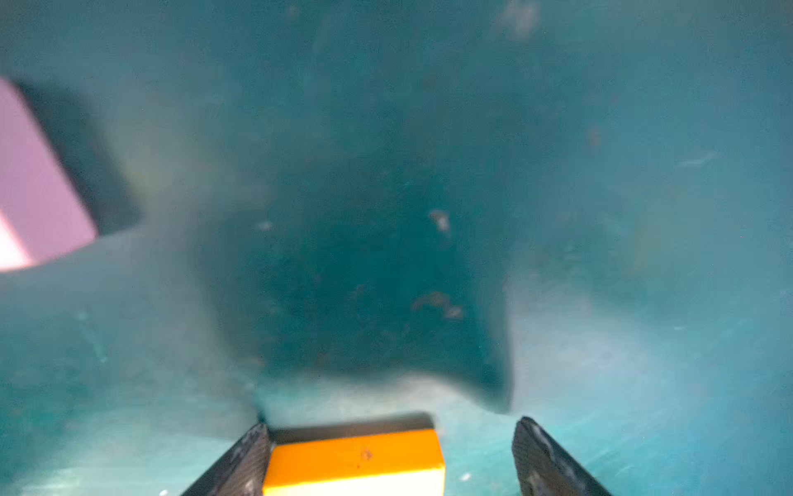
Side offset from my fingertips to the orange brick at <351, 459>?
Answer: Left: 1.2cm.
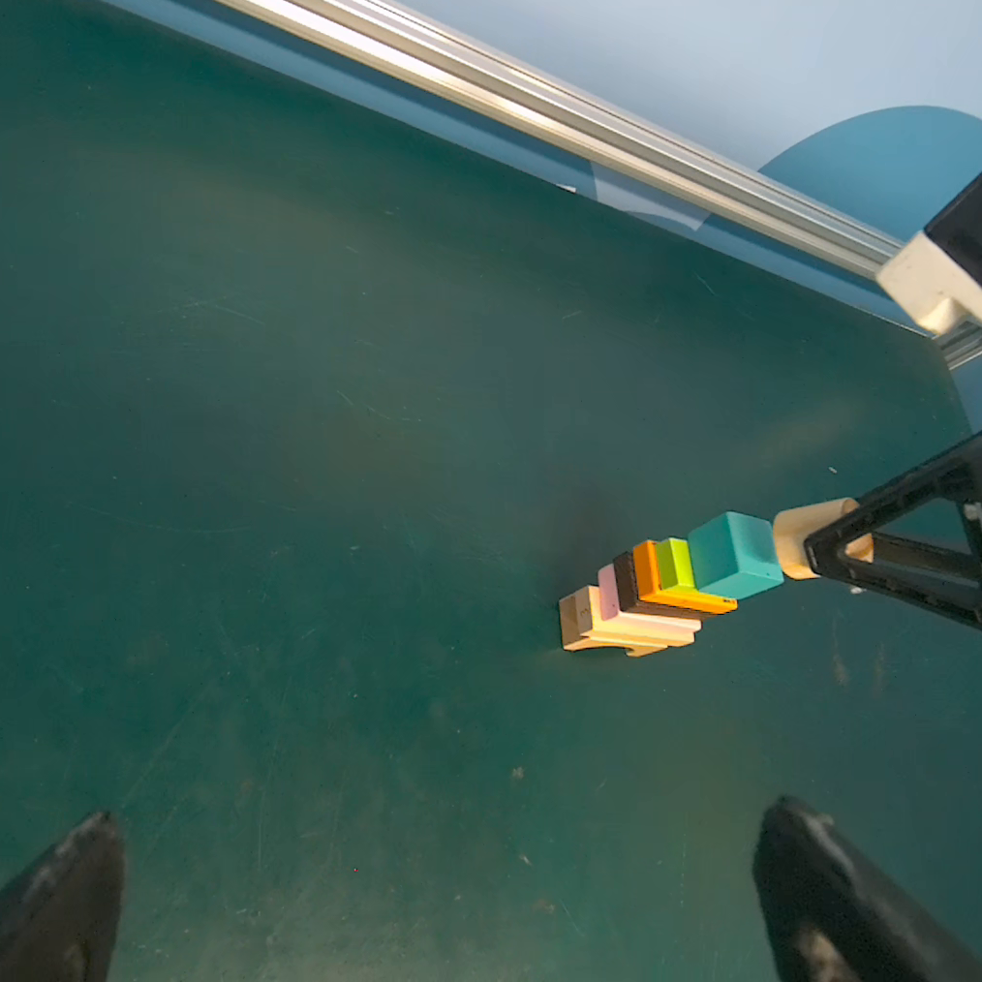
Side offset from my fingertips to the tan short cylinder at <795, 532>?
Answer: Right: 15.8cm.
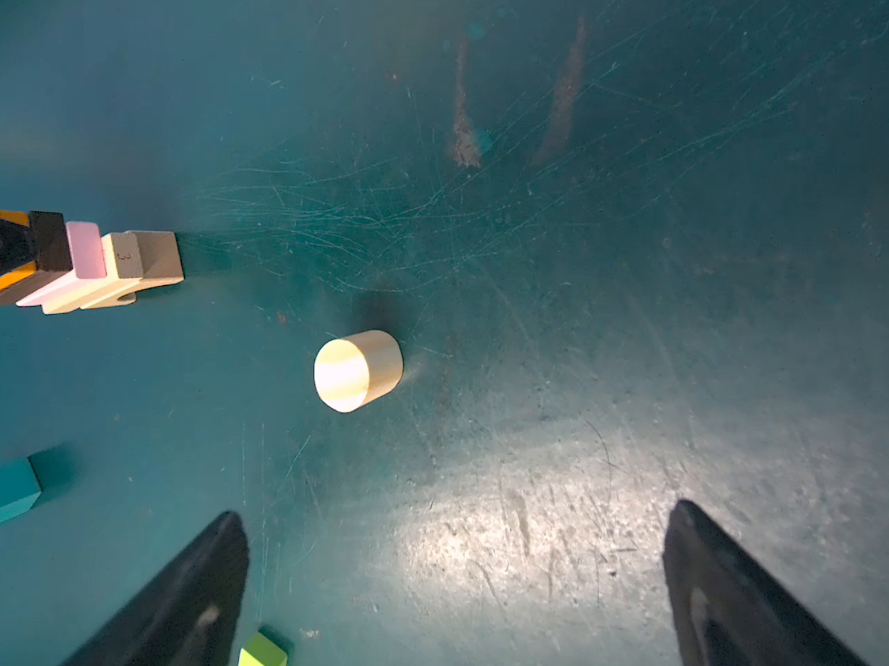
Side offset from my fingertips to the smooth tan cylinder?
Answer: Left: 3.5cm.
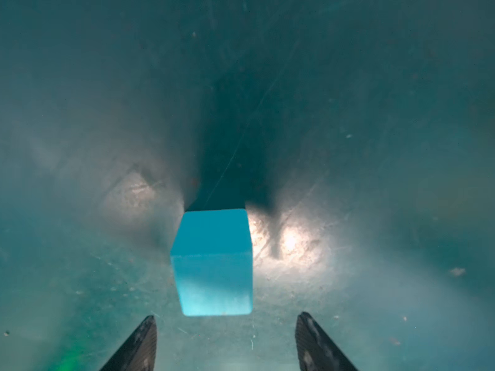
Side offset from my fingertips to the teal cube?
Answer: Left: 0.4cm.
